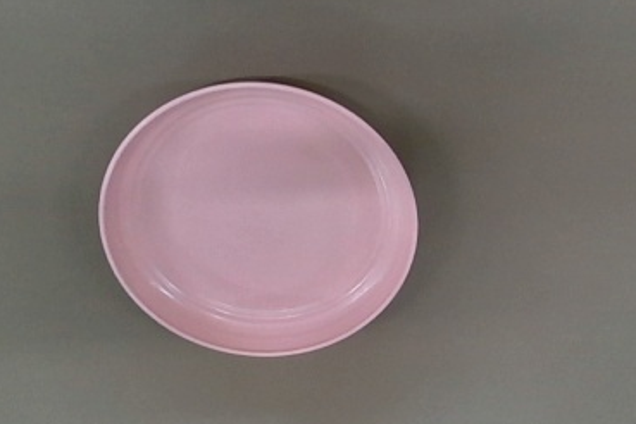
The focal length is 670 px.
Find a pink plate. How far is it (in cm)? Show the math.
Pixel: (257, 209)
Edge pixels: (100, 219), (416, 219)
Size in pixels = 416 − 100 = 316 px
Physical size ≈ 19.7 cm
Depth = focal length × physical size / size in pixels = 670 × 19.7 / 316 = 41.8 cm
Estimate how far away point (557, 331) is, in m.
0.496
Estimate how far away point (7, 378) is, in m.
0.498
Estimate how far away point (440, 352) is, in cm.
50.1
